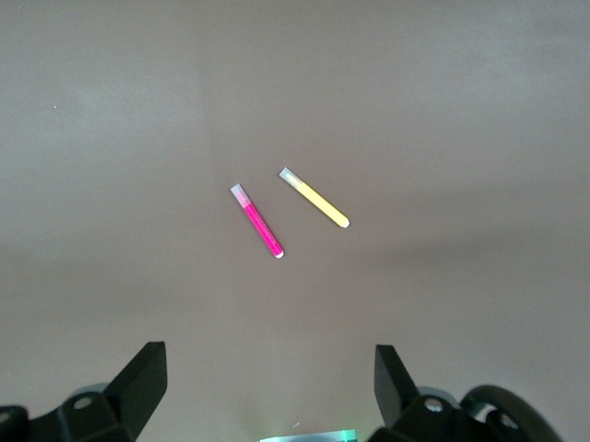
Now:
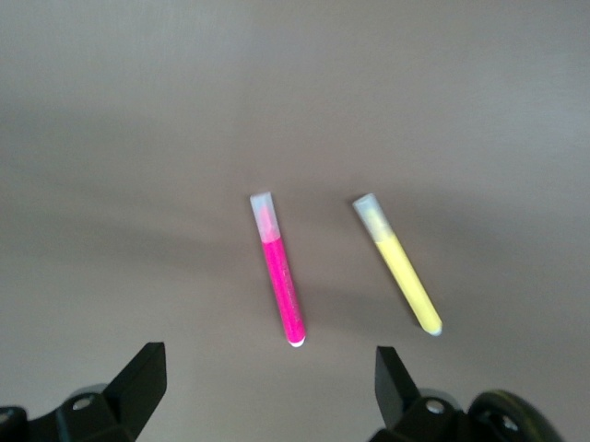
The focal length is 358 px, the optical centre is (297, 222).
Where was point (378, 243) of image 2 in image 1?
[297, 189]
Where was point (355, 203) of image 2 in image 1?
[280, 174]
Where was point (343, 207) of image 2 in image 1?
[275, 178]
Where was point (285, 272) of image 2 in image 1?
[259, 219]
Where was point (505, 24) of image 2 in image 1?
[311, 72]
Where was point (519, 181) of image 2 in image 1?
[352, 136]
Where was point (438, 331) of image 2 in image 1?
[348, 224]
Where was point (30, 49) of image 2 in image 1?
[115, 157]
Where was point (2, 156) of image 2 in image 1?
[113, 209]
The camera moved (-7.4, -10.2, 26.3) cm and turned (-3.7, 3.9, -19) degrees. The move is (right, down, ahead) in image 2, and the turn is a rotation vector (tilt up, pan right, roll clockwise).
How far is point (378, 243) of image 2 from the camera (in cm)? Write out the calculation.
In image 1: (297, 189)
Lens distortion: small
Without the rotation = (297, 189) rotated by (3.7, -3.9, 19) degrees = (288, 164)
Shift in x = 288 - 378 = -90 px
Pixels from centre = 288 - 297 = -9 px
Depth = (focal length × move right - pixels from centre × move ahead) / shift = (358 × (-7.4) - (-9) × 26.3) / (-90) = (-2649.2 - (-236.7)) / (-90) = -2412.5 / (-90) = 26.8 cm
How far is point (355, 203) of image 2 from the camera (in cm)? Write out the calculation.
In image 1: (280, 174)
Lens distortion: small
Without the rotation = (280, 174) rotated by (3.7, -3.9, 19) degrees = (276, 143)
Shift in x = 276 - 355 = -79 px
Pixels from centre = 276 - 297 = -21 px
Depth = (focal length × move right - pixels from centre × move ahead) / shift = (358 × (-7.4) - (-21) × 26.3) / (-79) = (-2649.2 - (-552.3)) / (-79) = -2096.9 / (-79) = 26.5 cm
